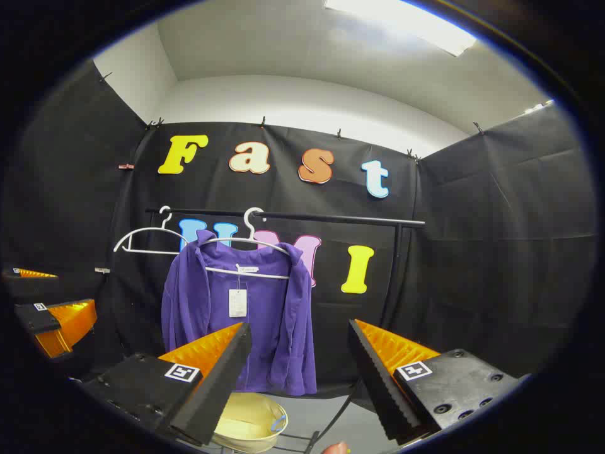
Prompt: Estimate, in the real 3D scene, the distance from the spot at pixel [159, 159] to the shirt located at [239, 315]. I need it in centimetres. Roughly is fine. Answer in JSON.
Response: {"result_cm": 112}

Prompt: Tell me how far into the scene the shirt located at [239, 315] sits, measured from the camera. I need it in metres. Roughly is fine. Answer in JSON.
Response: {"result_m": 0.49}

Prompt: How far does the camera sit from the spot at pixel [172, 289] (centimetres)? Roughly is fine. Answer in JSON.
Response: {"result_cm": 40}

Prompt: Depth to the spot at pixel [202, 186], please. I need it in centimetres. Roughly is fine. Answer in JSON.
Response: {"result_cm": 99}

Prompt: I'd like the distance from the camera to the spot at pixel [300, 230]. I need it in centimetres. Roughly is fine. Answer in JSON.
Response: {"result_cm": 105}

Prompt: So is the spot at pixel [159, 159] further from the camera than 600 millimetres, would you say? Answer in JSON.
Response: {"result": true}

